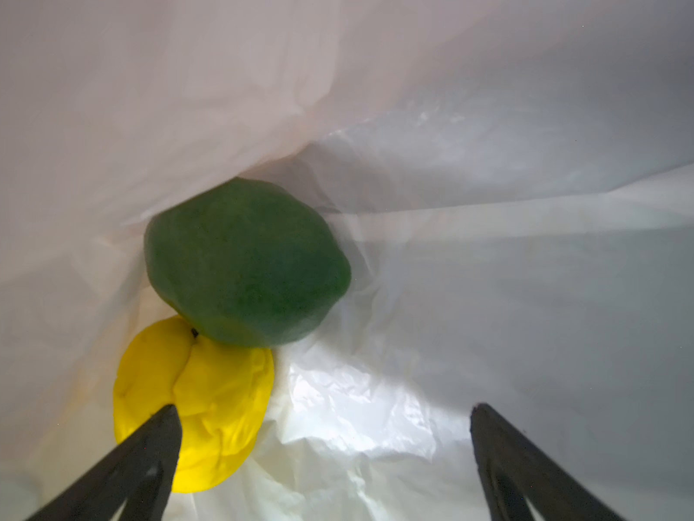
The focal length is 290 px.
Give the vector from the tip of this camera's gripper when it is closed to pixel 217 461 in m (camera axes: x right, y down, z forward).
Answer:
(-0.050, 0.031, 0.027)

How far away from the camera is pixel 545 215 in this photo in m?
0.12

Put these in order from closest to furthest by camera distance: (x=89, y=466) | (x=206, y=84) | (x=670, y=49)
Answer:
(x=670, y=49)
(x=206, y=84)
(x=89, y=466)

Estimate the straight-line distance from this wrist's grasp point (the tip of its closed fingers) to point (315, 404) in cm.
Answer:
6.1

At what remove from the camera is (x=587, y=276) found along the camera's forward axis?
0.375ft

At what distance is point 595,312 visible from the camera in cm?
11.4

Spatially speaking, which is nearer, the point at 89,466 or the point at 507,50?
the point at 507,50

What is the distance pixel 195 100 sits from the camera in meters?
0.18

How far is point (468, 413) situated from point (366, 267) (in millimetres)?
72

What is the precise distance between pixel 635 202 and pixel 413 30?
10.7 cm

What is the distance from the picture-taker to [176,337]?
0.13 meters

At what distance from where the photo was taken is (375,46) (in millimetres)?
138

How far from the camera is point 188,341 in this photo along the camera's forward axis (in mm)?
127

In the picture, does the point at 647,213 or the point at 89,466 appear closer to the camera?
the point at 647,213

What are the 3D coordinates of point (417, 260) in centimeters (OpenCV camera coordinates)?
(3.1, 0.0, 13.3)

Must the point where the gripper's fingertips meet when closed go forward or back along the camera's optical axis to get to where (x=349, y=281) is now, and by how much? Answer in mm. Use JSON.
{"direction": "forward", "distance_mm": 38}

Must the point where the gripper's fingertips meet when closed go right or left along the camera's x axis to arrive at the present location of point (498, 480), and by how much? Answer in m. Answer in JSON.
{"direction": "right", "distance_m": 0.049}

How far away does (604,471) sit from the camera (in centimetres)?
11.5

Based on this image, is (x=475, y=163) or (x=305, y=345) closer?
(x=475, y=163)

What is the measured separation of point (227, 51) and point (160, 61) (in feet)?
0.21

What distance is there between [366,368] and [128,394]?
0.342ft

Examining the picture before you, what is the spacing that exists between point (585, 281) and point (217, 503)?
220 mm

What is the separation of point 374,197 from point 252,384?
0.10 metres

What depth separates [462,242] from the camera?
0.418 ft

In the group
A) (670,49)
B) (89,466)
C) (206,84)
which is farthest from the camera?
(89,466)

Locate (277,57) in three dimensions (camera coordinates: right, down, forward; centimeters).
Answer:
(-3.8, -10.3, 15.6)

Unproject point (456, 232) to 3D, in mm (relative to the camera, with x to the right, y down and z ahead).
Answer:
(46, -11, 128)
